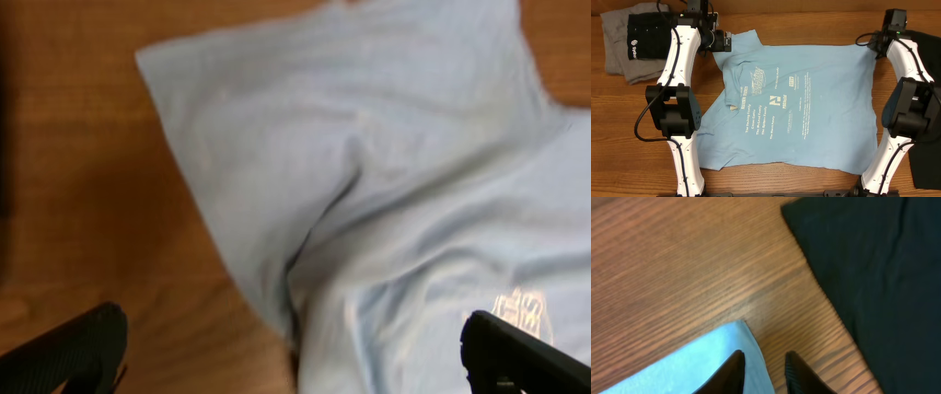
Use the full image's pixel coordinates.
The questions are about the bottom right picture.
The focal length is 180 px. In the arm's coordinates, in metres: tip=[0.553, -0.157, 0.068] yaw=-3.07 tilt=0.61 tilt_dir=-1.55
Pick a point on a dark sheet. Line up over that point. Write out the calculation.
Dark sheet: pixel (864, 262)
Going straight down, the gripper lands at: (761, 346)
Error right in the picture ≈ 0.103 m
Error up in the picture ≈ 0.083 m
Picture right, in the arm's axes = (cos(yaw), sin(yaw)) = (cos(-3.07), sin(-3.07)) = (-0.997, -0.072)
Picture up, in the arm's axes = (-sin(yaw), cos(yaw)) = (0.072, -0.997)
Move = error right × picture right + error up × picture up = 0.103 × (-0.997, -0.072) + 0.083 × (0.072, -0.997) = (-0.097, -0.090) m
Goal = tip + move = (0.553, -0.157) + (-0.097, -0.090) = (0.456, -0.247) m
Distance to move = √((-0.097)² + (-0.090)²) = 0.132 m
Lined up to begin with (within 0.02 m)? 0.132 ≥ 0.02, so no
